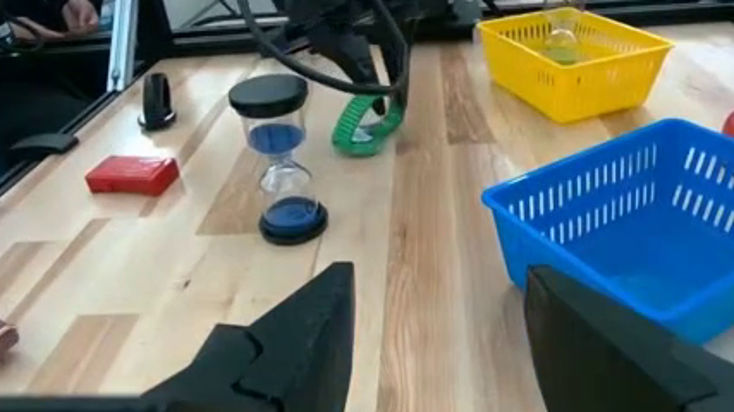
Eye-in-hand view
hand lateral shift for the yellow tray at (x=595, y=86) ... 16.1 cm to the right.
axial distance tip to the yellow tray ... 36.7 cm.
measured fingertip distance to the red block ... 38.9 cm.
